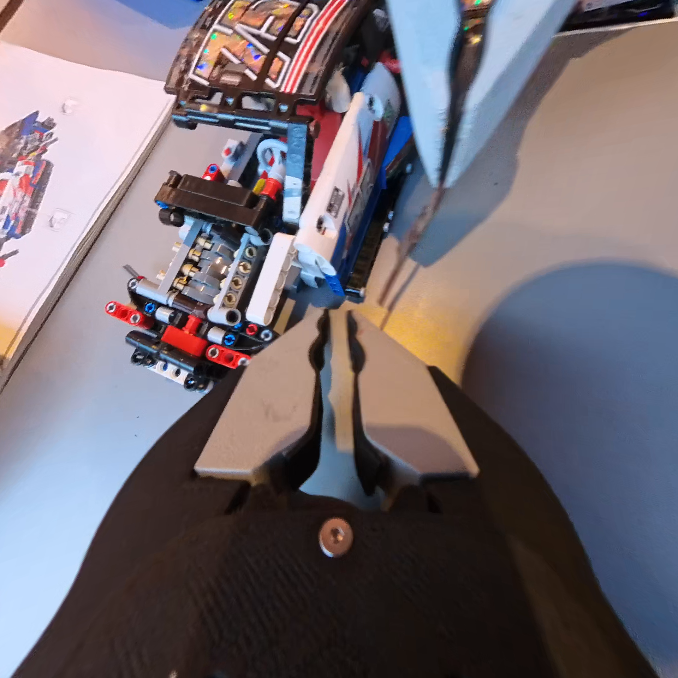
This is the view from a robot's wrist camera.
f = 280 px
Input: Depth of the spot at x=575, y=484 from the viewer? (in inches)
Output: The distance from the camera to the spot at x=575, y=484 is 4.8in.
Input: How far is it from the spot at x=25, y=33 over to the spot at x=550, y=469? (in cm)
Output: The segment joining the spot at x=25, y=33 and the spot at x=550, y=469 has a length of 52.6cm.
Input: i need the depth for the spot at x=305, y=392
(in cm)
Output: The estimated depth of the spot at x=305, y=392 from the camera is 8.5cm.
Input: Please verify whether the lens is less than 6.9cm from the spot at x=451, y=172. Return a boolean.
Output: False
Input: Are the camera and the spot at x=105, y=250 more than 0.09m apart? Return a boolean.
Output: True
